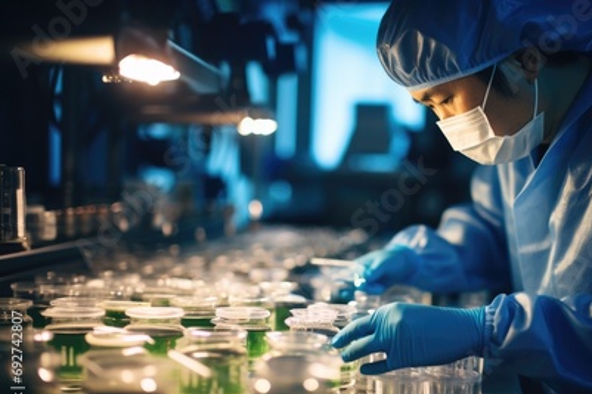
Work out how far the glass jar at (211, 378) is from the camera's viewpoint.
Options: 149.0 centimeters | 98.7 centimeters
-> 98.7 centimeters
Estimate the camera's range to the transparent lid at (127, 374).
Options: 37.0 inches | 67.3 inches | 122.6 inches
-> 37.0 inches
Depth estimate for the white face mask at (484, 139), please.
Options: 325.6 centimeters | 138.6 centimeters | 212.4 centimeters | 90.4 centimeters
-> 138.6 centimeters
